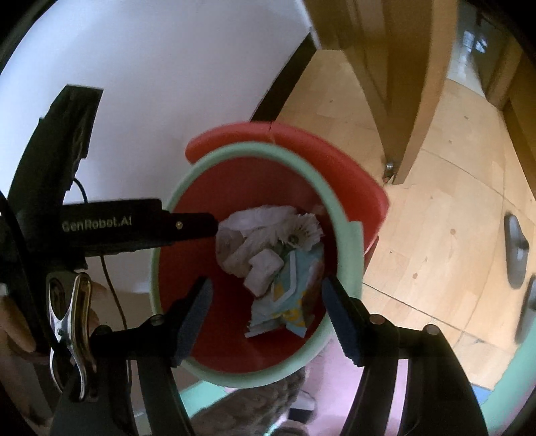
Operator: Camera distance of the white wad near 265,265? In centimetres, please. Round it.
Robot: 33 cm
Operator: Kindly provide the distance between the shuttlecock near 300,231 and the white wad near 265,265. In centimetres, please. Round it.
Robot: 8 cm
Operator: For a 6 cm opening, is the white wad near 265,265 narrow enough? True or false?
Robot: True
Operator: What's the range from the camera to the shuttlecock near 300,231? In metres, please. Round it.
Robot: 0.32 m
